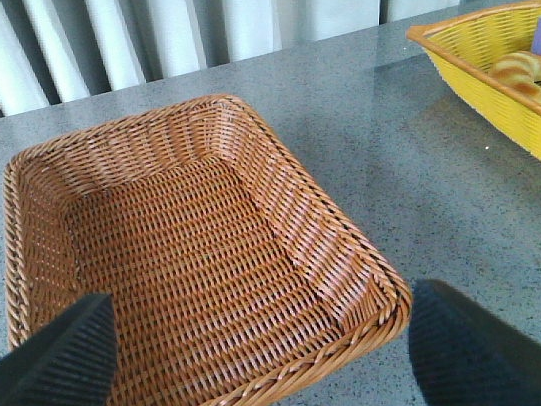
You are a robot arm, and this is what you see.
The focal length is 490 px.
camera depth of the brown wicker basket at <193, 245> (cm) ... 43.9
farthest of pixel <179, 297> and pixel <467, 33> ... pixel <467, 33>
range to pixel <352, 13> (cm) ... 76.7
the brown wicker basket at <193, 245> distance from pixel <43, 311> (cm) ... 13.4
